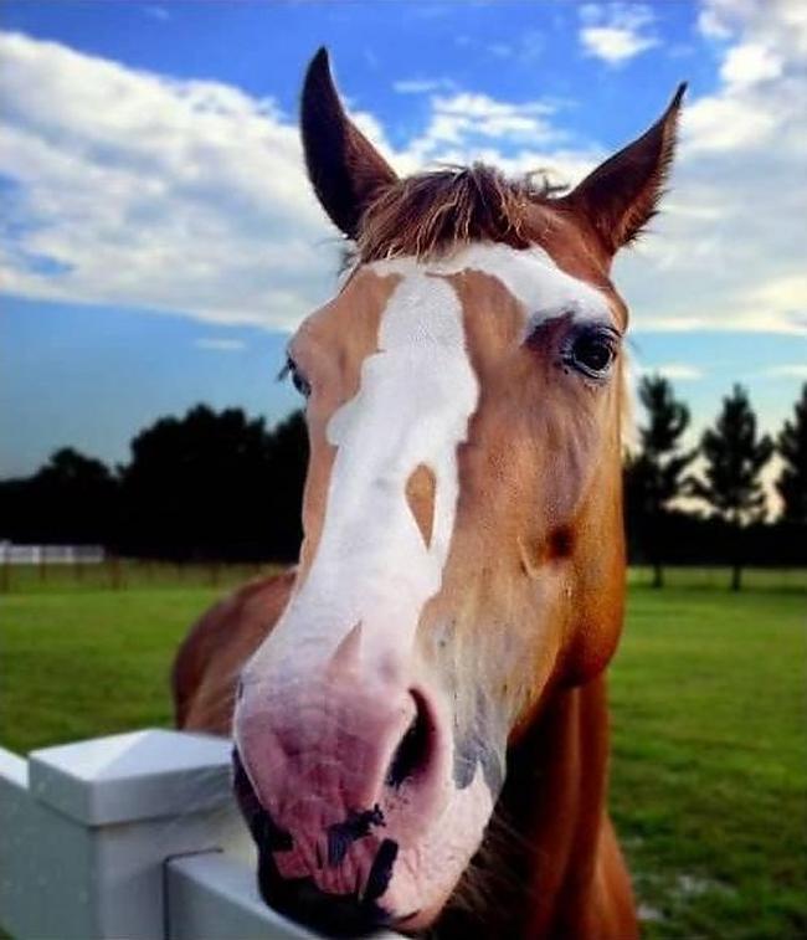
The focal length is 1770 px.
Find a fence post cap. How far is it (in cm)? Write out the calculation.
Position in the image: (133, 775)
Opposite edges: (29, 780), (227, 770)
Apparent size = √((227 - 29)² + (780 - 770)²) = 198 px
True size ≈ 14.0 cm
Distance = focal length · true size / apparent size = 1770 · 14.0 / 198 = 125.2 cm
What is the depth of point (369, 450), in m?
1.14
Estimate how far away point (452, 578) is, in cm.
111.2
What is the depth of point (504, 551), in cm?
116.9
